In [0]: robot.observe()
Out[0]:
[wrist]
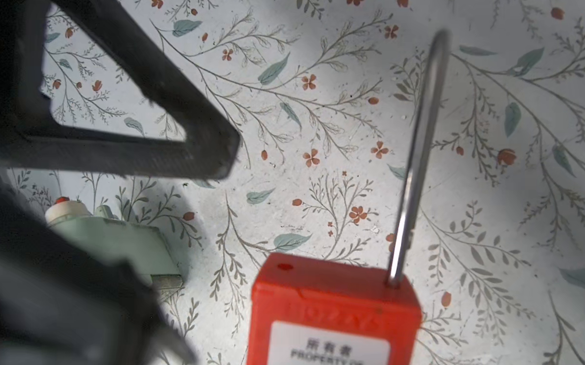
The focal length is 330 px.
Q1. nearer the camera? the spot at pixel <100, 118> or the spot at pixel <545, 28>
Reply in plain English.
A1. The spot at pixel <545, 28> is closer to the camera.

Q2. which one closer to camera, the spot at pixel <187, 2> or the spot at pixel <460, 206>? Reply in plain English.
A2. Closer: the spot at pixel <460, 206>

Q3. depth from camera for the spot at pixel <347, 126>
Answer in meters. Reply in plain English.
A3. Maybe 0.263 m.

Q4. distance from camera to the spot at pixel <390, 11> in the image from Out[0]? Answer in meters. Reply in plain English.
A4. Depth: 0.272 m.

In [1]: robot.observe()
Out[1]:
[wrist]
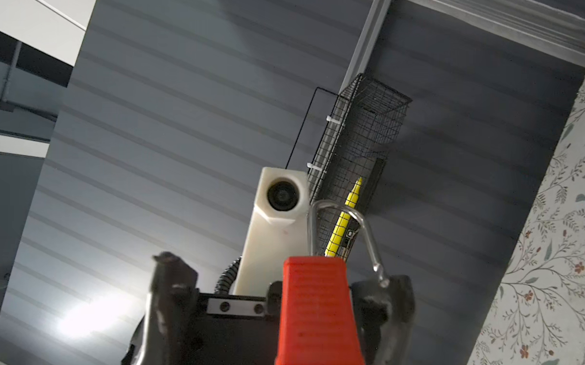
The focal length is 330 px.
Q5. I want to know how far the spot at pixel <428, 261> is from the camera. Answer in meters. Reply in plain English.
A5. Depth: 0.599 m.

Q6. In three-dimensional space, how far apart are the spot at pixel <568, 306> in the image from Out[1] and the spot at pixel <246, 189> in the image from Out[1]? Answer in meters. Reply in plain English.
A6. Close to 0.537 m.

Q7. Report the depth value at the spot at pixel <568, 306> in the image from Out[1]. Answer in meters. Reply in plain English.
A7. About 0.356 m.

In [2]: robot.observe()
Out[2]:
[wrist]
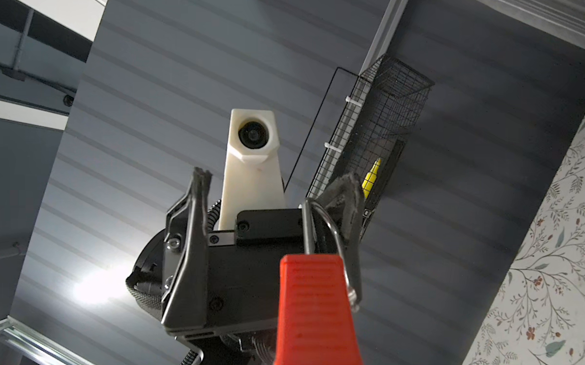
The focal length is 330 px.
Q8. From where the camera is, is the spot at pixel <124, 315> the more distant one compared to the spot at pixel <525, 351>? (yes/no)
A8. yes

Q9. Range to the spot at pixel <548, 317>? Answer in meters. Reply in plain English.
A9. 0.395 m.

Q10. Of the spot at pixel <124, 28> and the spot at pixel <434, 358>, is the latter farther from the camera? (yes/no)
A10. no

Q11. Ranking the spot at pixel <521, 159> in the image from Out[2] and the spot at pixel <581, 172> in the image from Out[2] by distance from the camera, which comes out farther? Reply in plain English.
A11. The spot at pixel <521, 159> in the image from Out[2] lies farther out.

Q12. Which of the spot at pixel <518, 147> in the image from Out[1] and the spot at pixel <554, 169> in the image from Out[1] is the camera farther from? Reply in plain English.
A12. The spot at pixel <518, 147> in the image from Out[1] is further.

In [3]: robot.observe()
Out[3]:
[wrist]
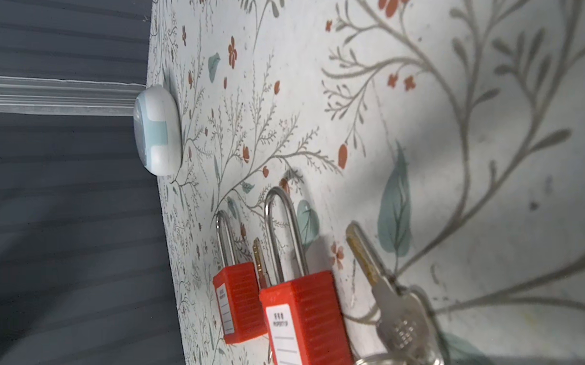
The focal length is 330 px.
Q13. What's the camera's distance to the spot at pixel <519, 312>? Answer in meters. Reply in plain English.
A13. 0.066 m, roughly.

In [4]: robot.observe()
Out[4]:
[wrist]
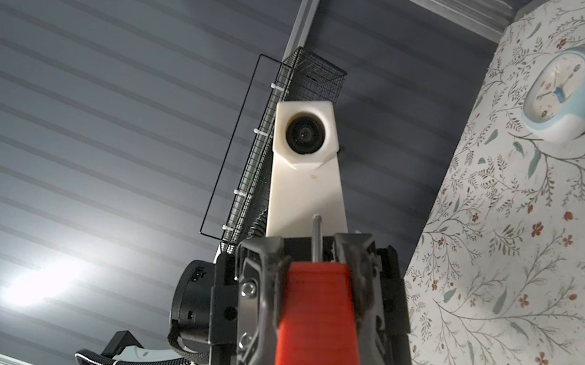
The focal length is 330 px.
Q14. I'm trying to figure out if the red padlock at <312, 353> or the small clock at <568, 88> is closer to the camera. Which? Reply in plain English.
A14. The red padlock is closest.

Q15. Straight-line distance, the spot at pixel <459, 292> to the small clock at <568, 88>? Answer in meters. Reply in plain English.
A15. Just about 0.276 m.

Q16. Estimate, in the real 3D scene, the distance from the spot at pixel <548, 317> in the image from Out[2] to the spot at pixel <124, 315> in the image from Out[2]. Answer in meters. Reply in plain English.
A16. Around 0.792 m, point to point.

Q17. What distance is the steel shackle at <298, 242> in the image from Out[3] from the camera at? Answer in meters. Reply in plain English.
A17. Roughly 0.155 m.

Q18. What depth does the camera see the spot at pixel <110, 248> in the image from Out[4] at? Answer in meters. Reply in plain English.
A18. Approximately 0.718 m.

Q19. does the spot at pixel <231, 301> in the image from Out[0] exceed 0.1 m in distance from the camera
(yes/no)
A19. yes

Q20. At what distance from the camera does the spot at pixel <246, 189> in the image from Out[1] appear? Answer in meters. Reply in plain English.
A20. I'd estimate 0.662 m.

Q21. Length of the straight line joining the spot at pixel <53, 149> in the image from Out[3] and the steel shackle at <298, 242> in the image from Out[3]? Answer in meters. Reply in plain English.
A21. 0.689 m

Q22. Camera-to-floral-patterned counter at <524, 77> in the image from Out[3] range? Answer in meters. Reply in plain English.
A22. About 0.064 m from the camera.

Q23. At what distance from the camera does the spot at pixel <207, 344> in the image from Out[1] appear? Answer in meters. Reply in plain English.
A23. Somewhere near 0.173 m.

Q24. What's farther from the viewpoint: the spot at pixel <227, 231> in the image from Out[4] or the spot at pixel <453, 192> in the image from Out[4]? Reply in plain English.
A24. The spot at pixel <227, 231> in the image from Out[4] is farther.

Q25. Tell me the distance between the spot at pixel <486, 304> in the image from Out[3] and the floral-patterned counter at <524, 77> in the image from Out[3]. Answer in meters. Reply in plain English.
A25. 0.049 m or so.

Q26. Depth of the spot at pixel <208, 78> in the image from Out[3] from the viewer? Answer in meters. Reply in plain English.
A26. Approximately 0.273 m.

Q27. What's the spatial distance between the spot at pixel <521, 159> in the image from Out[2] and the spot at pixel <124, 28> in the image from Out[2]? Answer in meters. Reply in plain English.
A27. 0.827 m

